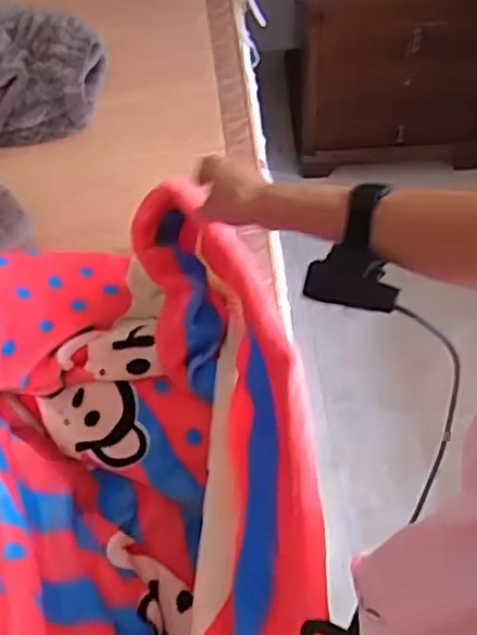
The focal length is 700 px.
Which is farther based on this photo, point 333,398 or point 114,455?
point 333,398

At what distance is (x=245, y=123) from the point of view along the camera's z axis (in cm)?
113.1

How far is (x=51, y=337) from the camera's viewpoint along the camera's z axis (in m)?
0.85

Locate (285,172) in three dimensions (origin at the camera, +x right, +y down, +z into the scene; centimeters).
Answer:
(12.7, -39.4, 189.6)

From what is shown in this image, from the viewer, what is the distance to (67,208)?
1.12 m

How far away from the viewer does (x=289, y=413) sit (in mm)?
605

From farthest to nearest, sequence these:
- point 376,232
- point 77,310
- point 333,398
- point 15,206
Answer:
point 333,398, point 15,206, point 77,310, point 376,232

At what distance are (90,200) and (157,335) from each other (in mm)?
368

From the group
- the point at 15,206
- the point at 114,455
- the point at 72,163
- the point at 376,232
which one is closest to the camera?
the point at 376,232

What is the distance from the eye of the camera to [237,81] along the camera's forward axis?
1.19 meters

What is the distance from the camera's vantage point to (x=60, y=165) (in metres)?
1.14

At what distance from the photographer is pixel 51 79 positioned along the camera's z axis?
111.2 centimetres

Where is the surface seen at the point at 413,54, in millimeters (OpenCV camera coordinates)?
(348, -524, 1390)

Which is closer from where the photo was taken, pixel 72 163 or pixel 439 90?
pixel 72 163

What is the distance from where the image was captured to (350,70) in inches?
55.11

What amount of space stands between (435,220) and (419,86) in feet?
3.54

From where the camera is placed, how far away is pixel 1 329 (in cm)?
82.4

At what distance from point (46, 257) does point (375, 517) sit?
77.2 cm

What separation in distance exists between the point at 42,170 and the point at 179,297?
42.6 centimetres

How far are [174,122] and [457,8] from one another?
2.004 ft

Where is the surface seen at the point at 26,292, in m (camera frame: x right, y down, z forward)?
(-0.259, -0.031, 0.867)

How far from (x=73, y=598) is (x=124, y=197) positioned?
24.83 inches

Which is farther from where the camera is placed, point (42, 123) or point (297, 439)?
point (42, 123)
